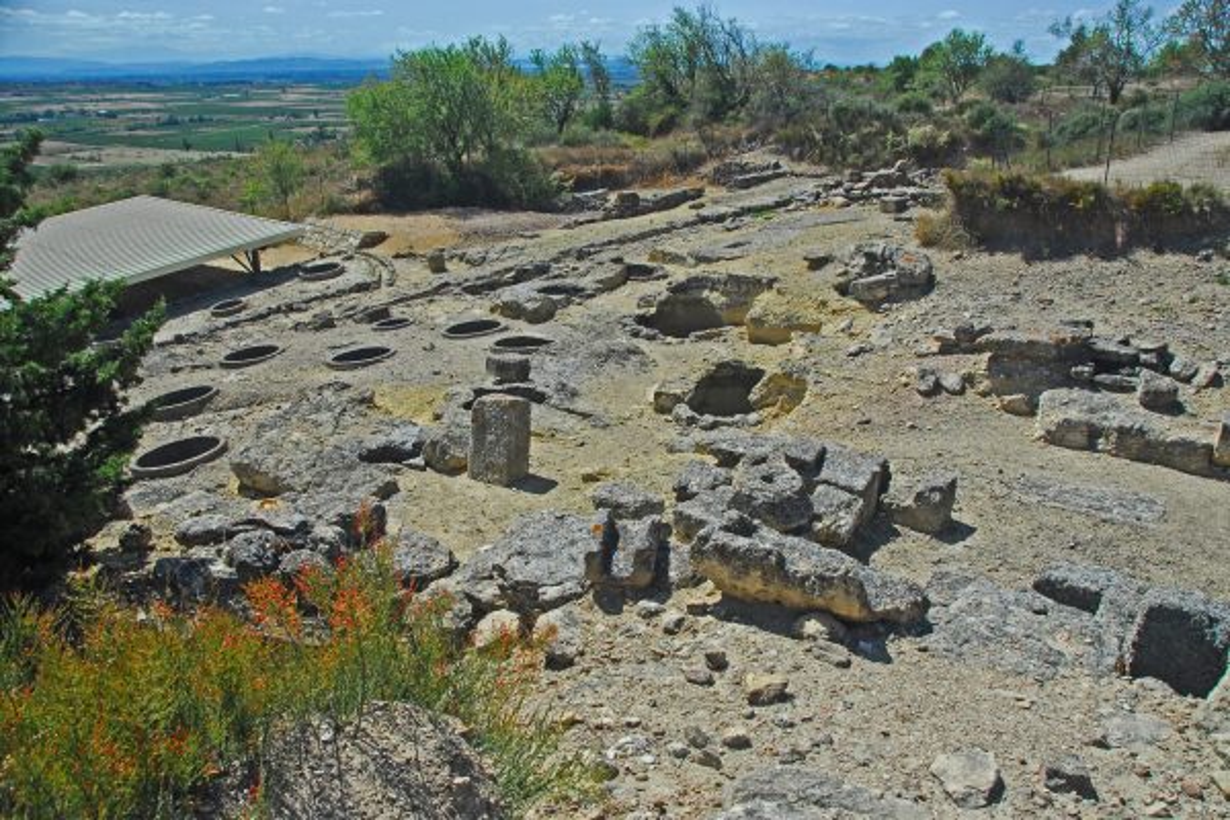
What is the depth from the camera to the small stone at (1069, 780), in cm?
600.4
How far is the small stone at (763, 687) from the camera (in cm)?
716.0
